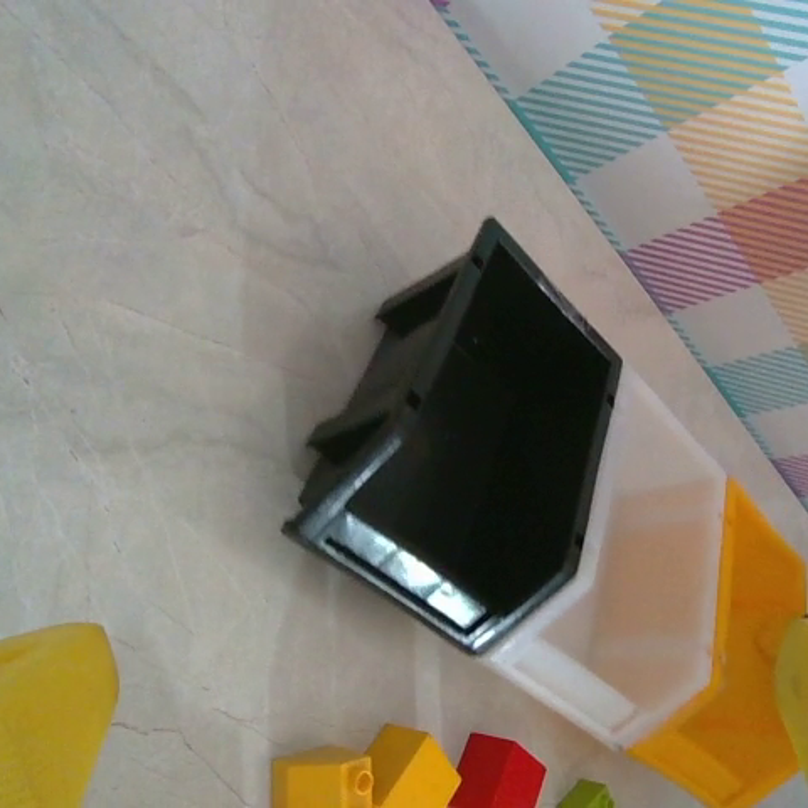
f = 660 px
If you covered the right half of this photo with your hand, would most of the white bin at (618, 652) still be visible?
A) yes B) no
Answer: B
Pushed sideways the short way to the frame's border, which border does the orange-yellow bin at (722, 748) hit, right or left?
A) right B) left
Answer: A
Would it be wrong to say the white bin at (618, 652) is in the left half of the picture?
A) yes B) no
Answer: A
